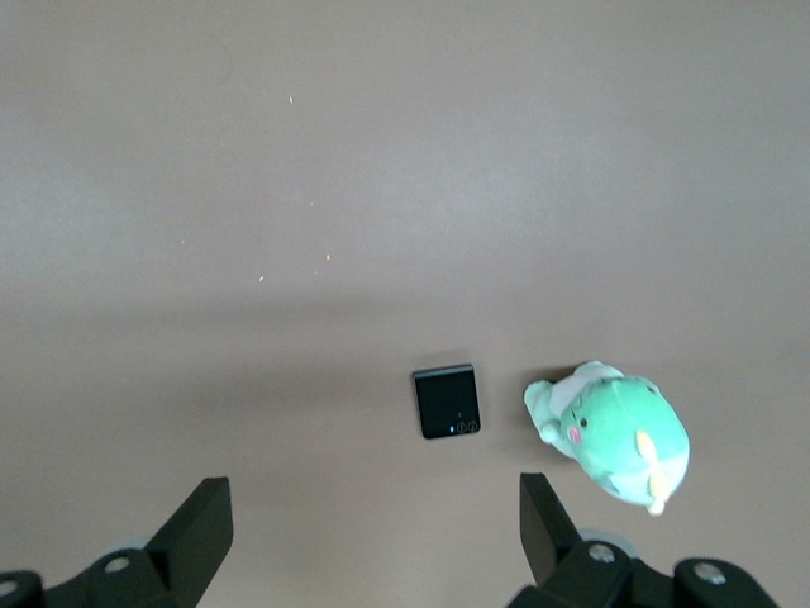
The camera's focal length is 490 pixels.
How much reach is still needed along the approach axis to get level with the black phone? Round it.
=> 41 cm
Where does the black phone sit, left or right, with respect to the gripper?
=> right
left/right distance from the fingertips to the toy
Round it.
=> right by 19 cm
